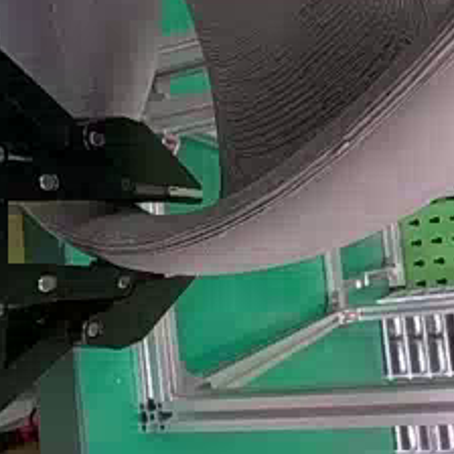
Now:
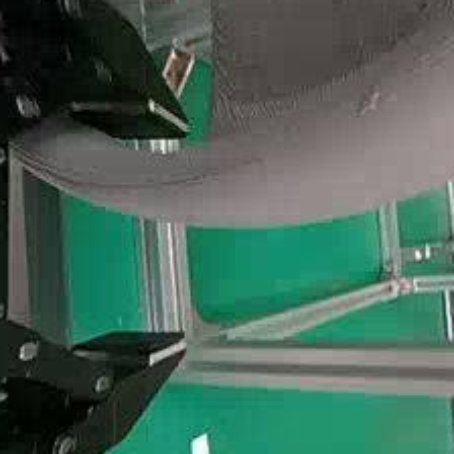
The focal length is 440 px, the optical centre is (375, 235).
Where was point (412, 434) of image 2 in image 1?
[359, 452]
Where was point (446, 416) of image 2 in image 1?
[388, 431]
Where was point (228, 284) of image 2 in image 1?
[205, 335]
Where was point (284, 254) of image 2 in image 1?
[249, 299]
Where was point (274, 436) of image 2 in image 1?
out of view
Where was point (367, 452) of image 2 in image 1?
out of view
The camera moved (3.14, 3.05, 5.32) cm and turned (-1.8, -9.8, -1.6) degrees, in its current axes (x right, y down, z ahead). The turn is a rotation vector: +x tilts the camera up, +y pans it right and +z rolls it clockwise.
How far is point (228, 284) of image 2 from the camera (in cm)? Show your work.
Match in image 1: (205, 335)
Lens distortion: small
With the camera's turn undone = (205, 335) rotated by (1.8, 9.8, 1.6) degrees = (285, 313)
Parallax in x = 285 - 228 = 57 px
Pixels from centre = 285 - 375 = -90 px
Depth = (focal length * move right - pixels from centre * move ahead) / parallax = (440 * 3.14 - (-90) * 5.32) / 57 = (1381.6 - (-478.8)) / 57 = 1860.4 / 57 = 32.6 cm
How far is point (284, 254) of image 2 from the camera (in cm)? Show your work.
Match in image 1: (249, 299)
Lens distortion: small
With the camera's turn undone = (249, 299) rotated by (1.8, 9.8, 1.6) degrees = (326, 281)
Parallax in x = 326 - 284 = 42 px
Pixels from centre = 326 - 375 = -49 px
Depth = (focal length * move right - pixels from centre * move ahead) / parallax = (440 * 3.14 - (-49) * 5.32) / 42 = (1381.6 - (-260.68)) / 42 = 1642.28 / 42 = 39.1 cm
